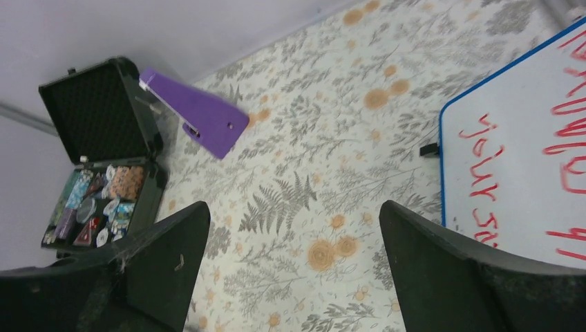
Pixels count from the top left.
How far ahead of the fingertips is the whiteboard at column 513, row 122, measured along the gripper's pointing direction in mm?
Answer:
About 147mm
Is the whiteboard on the gripper's right or left side?
Answer:
Right
